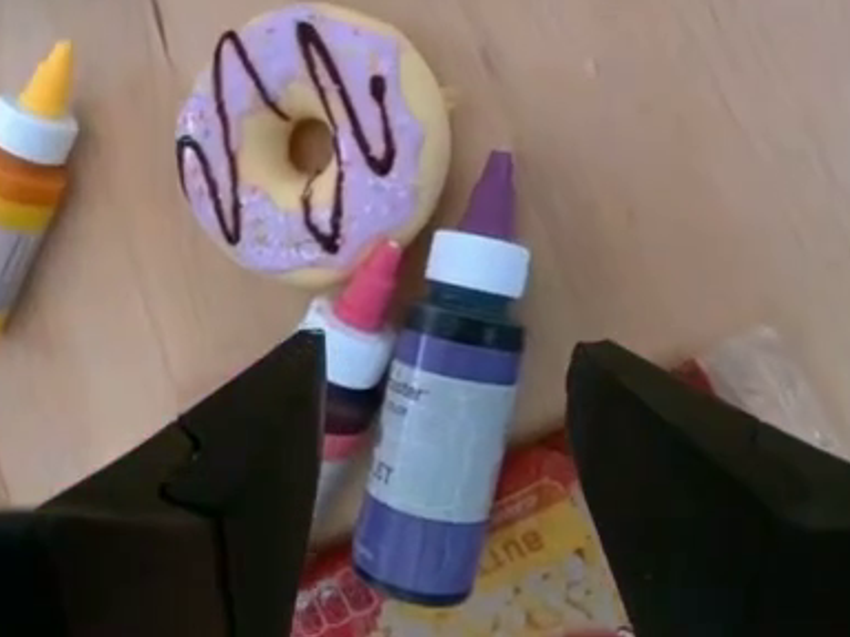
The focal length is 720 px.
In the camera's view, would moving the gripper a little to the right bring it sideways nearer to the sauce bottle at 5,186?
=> no
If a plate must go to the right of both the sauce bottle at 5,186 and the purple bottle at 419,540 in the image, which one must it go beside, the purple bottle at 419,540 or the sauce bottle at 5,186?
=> the purple bottle
